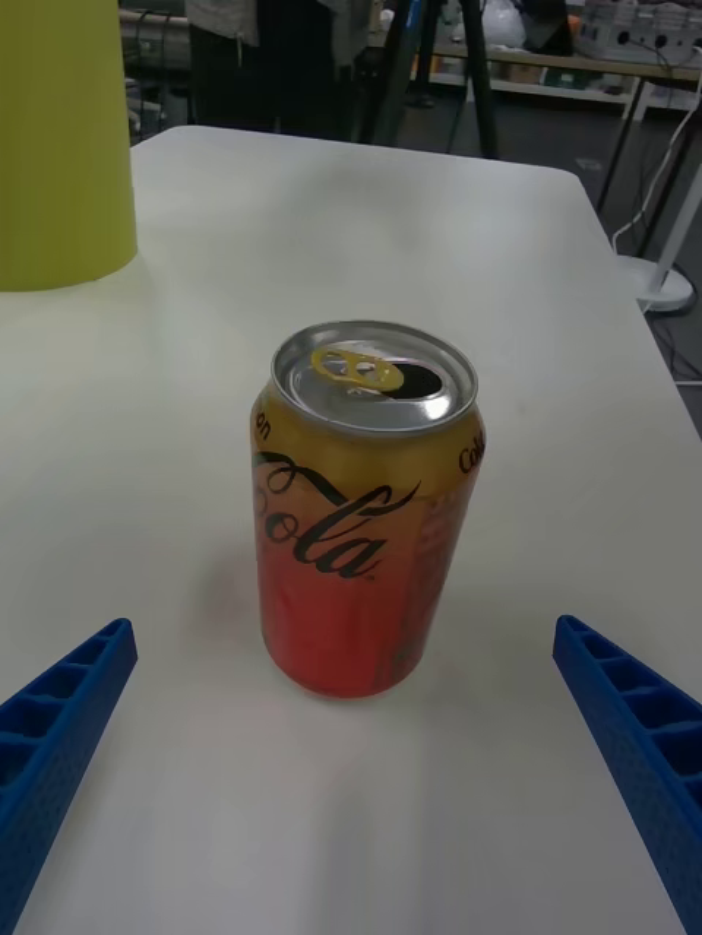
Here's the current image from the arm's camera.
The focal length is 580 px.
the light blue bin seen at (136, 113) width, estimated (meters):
no light blue bin in this image
